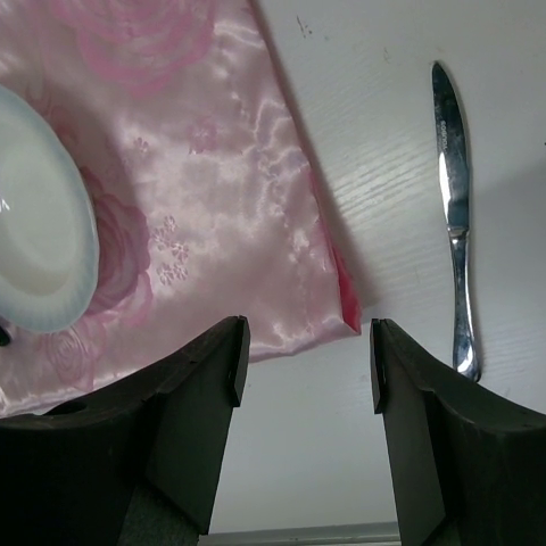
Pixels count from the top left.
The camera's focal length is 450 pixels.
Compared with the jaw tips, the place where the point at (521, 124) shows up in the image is higher.
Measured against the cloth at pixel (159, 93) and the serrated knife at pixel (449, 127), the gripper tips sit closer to the serrated knife.
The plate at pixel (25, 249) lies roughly 0.387 m from the fingertips.
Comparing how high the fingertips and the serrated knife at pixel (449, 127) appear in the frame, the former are lower.
